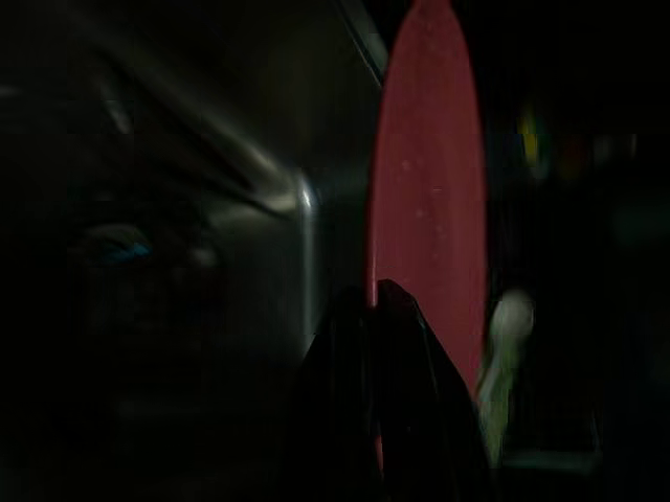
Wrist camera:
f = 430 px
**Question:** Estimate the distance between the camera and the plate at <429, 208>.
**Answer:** 7.4 inches.

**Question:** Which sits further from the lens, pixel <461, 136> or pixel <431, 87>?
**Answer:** Pixel <461, 136>.

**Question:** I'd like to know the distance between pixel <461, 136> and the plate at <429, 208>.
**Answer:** 2.0 inches.

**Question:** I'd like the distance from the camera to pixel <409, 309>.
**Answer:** 3.5 inches.

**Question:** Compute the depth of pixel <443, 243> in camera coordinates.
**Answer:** 8.1 inches.

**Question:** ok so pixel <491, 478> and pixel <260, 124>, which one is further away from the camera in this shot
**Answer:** Pixel <260, 124>.

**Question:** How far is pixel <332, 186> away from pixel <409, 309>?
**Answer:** 20.1 inches.

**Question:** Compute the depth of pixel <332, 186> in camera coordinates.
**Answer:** 23.2 inches.

